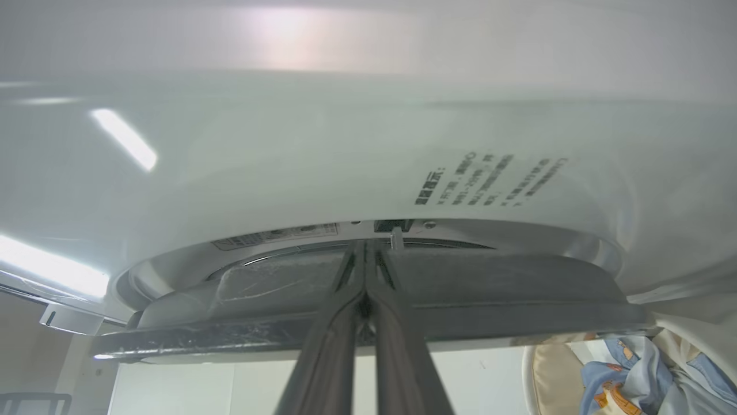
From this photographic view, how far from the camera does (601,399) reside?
1.067ft
